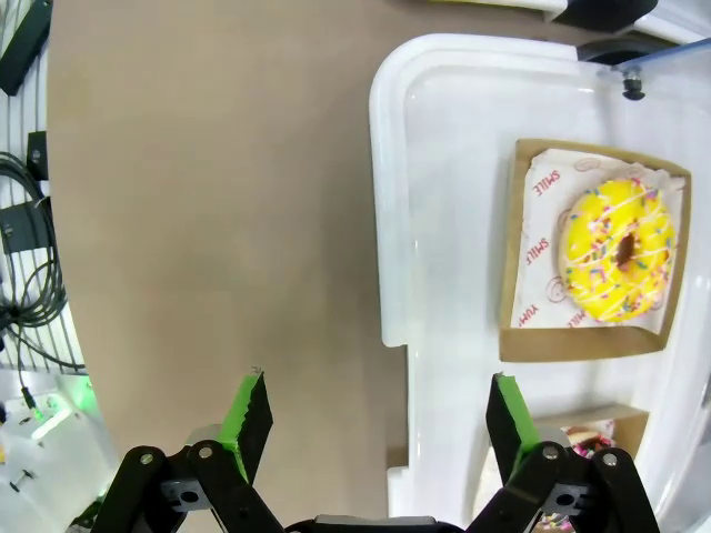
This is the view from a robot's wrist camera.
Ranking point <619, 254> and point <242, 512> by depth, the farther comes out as point <619, 254>.
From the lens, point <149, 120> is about 228 mm away.
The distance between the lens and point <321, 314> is 259 mm.
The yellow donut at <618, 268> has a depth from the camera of 213 mm.
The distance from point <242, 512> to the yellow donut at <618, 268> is 237 mm.
